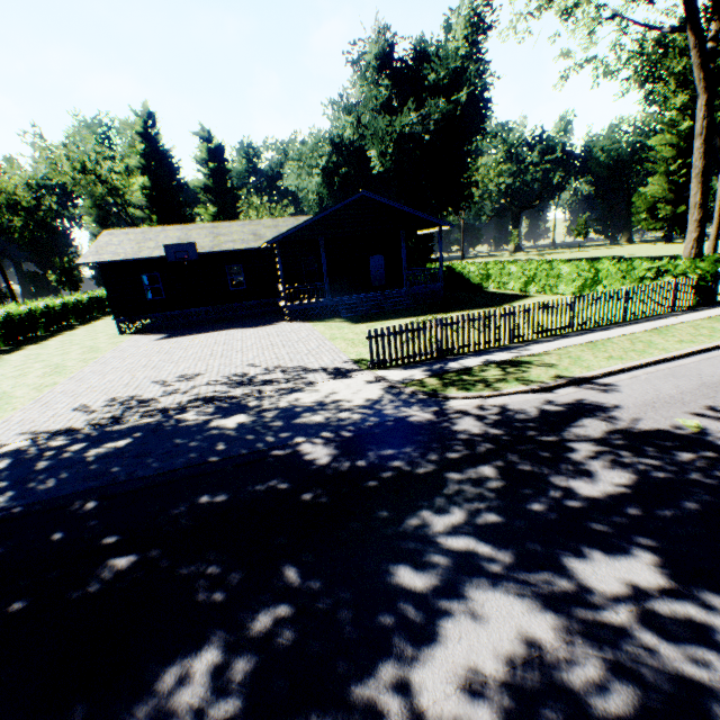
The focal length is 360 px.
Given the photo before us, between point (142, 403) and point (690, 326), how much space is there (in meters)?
17.0

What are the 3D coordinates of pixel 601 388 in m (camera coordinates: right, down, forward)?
(5.41, 0.64, 8.08)

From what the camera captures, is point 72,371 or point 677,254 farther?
point 677,254

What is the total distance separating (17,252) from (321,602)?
107 m

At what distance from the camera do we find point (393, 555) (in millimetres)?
4195

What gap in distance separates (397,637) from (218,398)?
7.95 m

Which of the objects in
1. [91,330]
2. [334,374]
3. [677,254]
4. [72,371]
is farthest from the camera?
[677,254]

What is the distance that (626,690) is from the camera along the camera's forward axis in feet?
9.07

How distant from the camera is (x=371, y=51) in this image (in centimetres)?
3238

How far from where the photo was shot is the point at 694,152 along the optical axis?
15414mm

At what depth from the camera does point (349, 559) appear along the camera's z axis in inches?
165

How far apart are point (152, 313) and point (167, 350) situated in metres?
7.89

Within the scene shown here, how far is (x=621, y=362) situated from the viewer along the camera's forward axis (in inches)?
361

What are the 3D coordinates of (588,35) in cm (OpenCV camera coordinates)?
(1156, -1638, 1817)

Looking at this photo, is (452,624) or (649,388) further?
(649,388)

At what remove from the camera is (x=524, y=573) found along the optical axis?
3809mm

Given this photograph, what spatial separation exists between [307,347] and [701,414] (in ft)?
38.5

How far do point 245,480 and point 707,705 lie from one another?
5538 mm

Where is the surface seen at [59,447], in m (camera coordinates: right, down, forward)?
(-6.55, 1.90, 7.84)

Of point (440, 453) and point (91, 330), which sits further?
point (91, 330)

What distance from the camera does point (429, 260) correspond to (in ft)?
112

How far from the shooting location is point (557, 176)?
74.5m

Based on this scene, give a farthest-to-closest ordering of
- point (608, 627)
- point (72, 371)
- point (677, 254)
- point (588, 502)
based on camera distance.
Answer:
point (677, 254) > point (72, 371) > point (588, 502) > point (608, 627)
